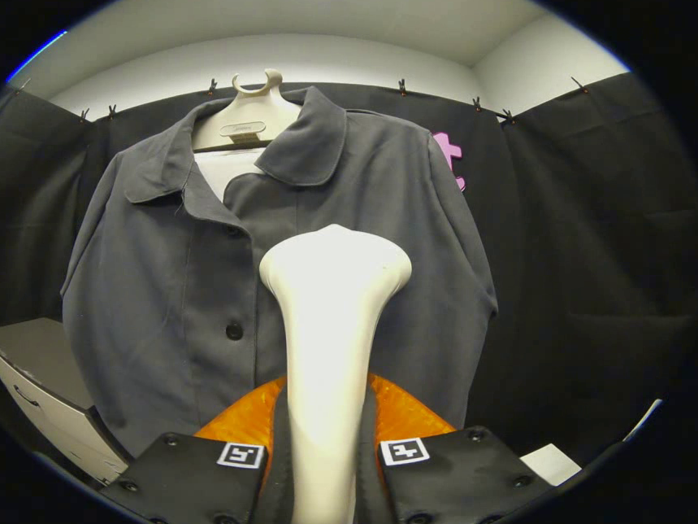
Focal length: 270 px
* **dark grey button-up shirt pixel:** x=163, y=288
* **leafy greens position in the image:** Not in frame.
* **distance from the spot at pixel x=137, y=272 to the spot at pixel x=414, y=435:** 272 mm.
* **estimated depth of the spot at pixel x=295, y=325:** 129 mm.
